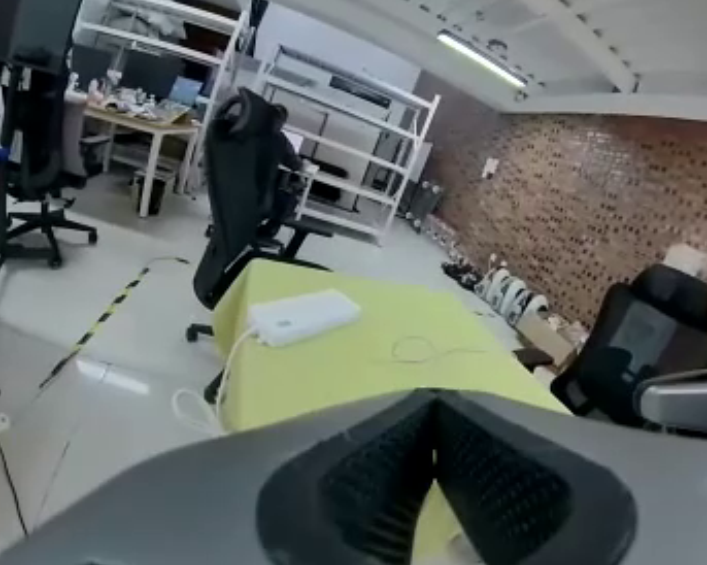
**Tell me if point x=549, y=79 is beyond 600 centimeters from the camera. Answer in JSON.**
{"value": false}

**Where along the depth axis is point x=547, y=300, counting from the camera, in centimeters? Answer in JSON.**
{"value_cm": 274.2}

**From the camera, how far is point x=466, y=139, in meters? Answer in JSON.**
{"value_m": 4.767}

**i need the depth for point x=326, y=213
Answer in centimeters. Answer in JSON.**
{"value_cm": 399.3}

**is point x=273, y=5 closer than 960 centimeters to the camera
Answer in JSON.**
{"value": true}

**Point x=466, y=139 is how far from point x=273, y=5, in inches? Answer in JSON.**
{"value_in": 180.4}

